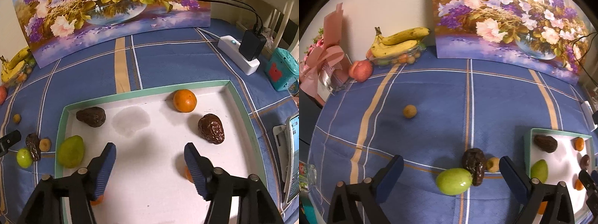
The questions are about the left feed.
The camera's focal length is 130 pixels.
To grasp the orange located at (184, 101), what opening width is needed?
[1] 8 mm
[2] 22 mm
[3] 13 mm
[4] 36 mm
[4] 36 mm
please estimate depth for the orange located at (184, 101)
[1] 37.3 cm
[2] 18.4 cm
[2] 18.4 cm
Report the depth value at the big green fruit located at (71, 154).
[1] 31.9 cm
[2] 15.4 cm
[2] 15.4 cm
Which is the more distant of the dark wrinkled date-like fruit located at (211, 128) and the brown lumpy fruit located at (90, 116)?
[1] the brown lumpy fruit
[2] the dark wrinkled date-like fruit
[1] the brown lumpy fruit
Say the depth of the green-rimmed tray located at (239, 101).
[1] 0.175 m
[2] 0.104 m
[1] 0.175 m
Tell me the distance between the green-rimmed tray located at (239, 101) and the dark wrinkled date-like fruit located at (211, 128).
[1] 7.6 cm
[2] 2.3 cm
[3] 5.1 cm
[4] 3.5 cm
[1] 7.6 cm
